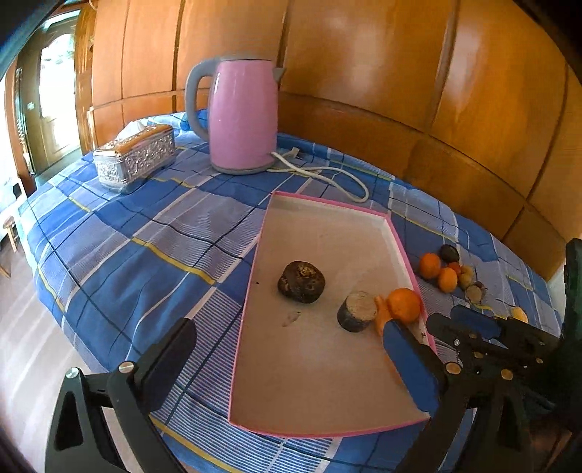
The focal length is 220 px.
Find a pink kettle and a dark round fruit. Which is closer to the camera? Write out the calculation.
Pink kettle: at (241, 133), depth ≈ 37.0 cm
Dark round fruit: at (302, 283), depth ≈ 22.0 cm
Compare the depths: 22.0 < 37.0
Answer: dark round fruit
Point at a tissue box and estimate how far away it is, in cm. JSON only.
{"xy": [126, 161], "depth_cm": 31.3}
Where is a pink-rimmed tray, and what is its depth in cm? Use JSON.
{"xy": [306, 376], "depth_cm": 17.5}
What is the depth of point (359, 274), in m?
0.273
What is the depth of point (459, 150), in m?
0.384
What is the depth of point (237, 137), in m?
0.373
